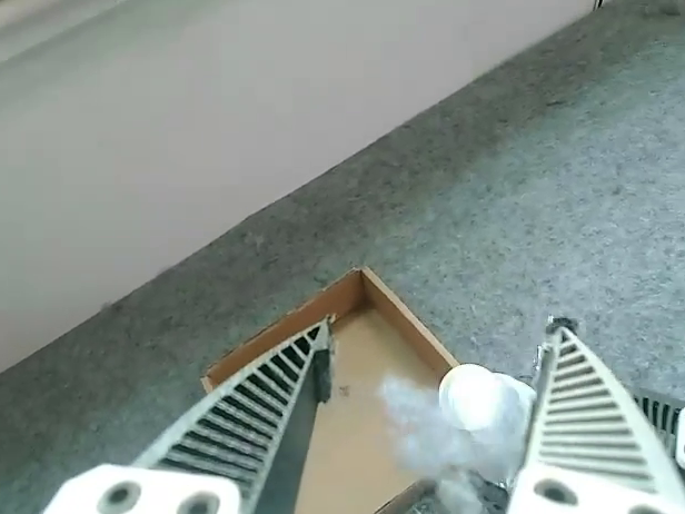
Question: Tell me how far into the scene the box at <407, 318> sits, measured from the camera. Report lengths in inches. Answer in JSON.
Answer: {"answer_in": 14.2}

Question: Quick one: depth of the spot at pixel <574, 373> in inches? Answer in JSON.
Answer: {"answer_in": 3.9}

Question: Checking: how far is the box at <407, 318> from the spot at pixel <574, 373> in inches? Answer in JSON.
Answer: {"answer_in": 10.4}

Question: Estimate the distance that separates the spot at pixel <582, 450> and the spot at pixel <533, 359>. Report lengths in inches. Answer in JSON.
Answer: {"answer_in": 12.0}

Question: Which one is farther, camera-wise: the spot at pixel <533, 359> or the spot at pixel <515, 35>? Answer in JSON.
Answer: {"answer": "spot at pixel <515, 35>"}

